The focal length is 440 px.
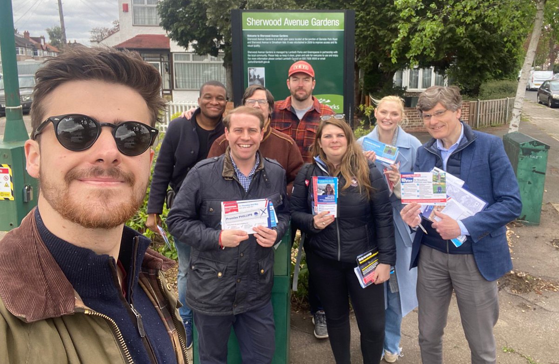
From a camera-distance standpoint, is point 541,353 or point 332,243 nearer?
point 332,243

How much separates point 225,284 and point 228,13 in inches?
614

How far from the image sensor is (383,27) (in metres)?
15.3

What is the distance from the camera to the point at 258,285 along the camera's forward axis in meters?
2.84

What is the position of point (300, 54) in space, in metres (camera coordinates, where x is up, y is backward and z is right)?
(1.45, -4.96, 0.23)

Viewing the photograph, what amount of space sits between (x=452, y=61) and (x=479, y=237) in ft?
53.2

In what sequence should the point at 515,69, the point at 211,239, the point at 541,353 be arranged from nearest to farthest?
the point at 211,239 → the point at 541,353 → the point at 515,69

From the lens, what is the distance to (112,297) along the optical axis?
4.32ft

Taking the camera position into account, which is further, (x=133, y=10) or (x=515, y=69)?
(x=133, y=10)

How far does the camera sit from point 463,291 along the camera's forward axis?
2878mm

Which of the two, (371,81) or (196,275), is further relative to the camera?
(371,81)

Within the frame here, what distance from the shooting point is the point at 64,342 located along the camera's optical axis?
1087 millimetres

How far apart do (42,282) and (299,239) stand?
155 inches

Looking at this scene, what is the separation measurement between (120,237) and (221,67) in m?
26.0

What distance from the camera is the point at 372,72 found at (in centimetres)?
1870

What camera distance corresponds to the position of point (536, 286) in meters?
4.79

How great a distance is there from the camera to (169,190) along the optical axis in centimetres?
410

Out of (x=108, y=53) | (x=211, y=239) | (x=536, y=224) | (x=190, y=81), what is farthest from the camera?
(x=190, y=81)

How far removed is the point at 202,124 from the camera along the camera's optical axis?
3.92m

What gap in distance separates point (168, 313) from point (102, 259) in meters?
0.47

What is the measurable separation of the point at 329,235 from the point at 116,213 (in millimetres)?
2082

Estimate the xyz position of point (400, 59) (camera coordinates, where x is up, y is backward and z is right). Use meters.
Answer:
(4.65, -16.64, 4.60)

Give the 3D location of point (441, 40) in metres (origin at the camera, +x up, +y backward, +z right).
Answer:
(4.54, -14.03, 5.18)
